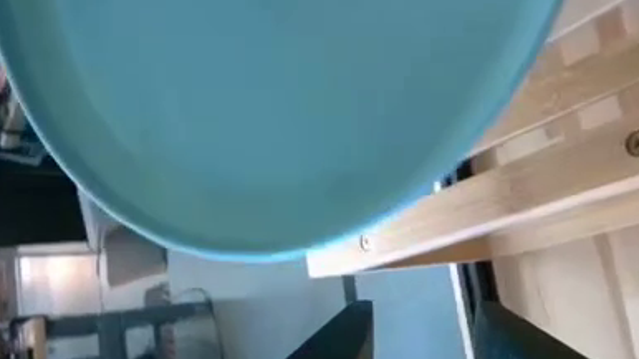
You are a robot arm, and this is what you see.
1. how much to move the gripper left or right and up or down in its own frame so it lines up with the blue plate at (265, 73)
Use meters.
Left: 0.044 meters and up: 0.046 meters.
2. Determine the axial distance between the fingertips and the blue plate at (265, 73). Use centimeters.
6.6 centimeters.
